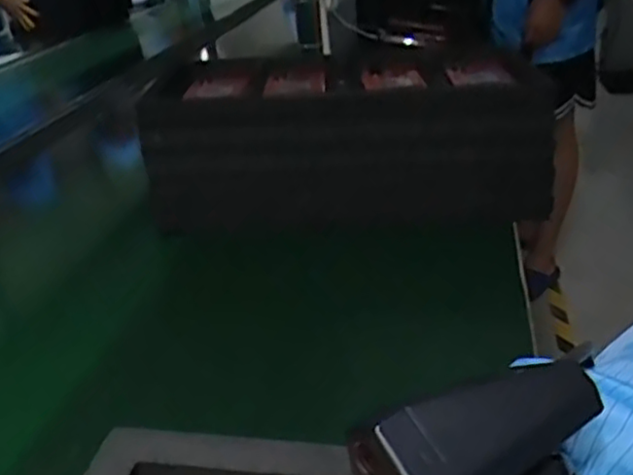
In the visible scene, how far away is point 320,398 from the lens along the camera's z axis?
832 millimetres

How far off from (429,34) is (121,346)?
107.6 centimetres

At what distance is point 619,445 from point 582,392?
2.3cm

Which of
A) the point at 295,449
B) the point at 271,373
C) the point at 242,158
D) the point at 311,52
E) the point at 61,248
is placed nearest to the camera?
the point at 295,449

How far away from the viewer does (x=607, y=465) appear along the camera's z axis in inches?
7.81

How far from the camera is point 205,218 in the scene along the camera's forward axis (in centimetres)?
81.3

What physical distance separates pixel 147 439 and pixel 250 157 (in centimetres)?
49.6

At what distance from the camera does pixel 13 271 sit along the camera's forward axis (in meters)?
1.810

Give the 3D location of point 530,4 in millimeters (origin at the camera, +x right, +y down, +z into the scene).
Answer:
(487, -530, 1534)

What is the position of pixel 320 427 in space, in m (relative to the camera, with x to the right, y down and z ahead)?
(0.005, 0.240, 0.850)

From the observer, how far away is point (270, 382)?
0.861 m

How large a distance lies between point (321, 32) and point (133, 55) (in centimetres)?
132.1

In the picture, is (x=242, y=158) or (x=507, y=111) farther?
(x=507, y=111)

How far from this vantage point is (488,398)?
0.180 metres

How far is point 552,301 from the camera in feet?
6.338

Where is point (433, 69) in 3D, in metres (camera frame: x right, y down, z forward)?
(0.149, -0.214, 0.858)

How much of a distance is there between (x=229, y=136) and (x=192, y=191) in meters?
0.085

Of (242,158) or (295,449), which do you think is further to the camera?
(242,158)

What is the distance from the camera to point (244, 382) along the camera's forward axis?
2.861 ft

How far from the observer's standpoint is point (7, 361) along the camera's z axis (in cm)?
184.5

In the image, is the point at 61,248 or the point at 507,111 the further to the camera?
the point at 61,248

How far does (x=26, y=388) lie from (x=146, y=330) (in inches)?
45.60

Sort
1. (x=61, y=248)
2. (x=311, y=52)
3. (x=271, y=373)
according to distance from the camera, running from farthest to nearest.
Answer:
1. (x=61, y=248)
2. (x=311, y=52)
3. (x=271, y=373)
